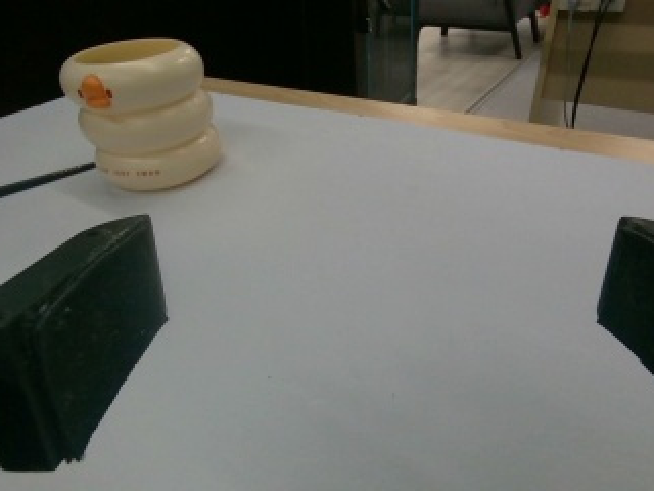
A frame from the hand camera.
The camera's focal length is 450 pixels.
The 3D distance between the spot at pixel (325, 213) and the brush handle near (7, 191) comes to twenty-eight centimetres.
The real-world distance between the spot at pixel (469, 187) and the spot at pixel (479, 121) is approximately nineteen centimetres.
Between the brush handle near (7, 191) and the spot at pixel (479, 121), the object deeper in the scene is the spot at pixel (479, 121).
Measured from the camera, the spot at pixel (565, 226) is twenty-eight centimetres away.
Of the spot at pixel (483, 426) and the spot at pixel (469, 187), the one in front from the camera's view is the spot at pixel (483, 426).
